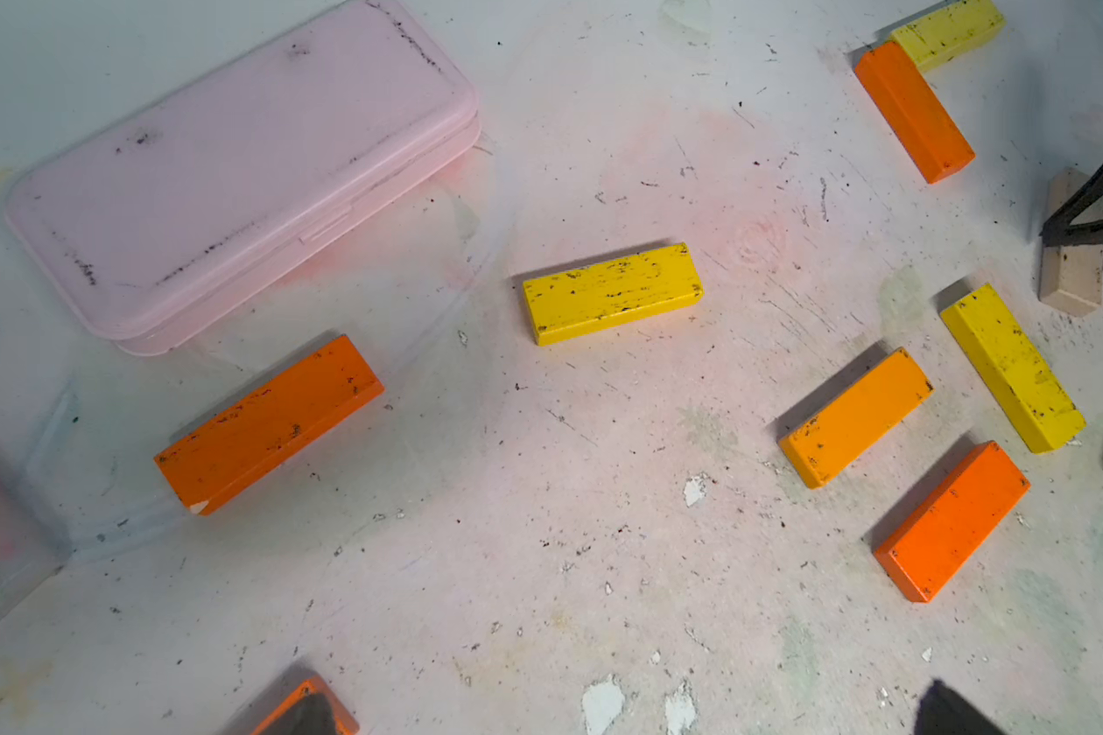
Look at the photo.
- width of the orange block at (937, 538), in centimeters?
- Best guess: 3.3 centimetres.
